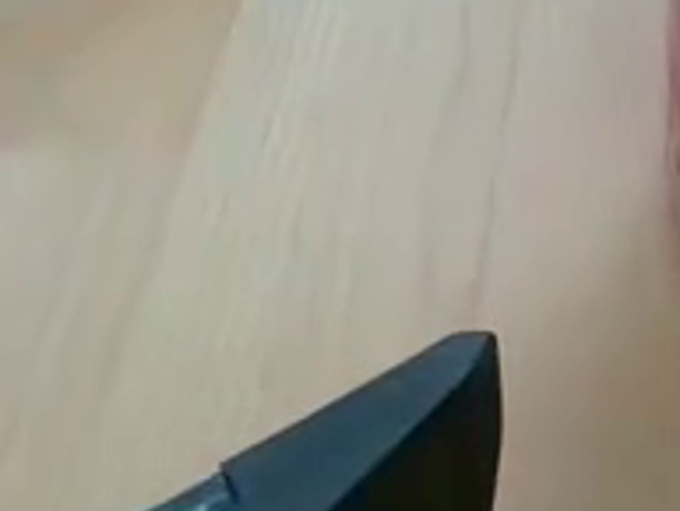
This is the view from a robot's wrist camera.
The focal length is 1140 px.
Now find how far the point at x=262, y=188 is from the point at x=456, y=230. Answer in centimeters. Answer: ~2.9 cm
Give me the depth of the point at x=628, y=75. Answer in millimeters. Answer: Depth: 171 mm.
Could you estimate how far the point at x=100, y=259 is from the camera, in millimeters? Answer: Its depth is about 170 mm.
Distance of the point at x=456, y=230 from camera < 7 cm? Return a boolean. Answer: false
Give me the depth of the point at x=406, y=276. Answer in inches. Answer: Its depth is about 6.3 in.
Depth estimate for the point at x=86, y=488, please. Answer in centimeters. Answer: Somewhere near 15.2 cm.
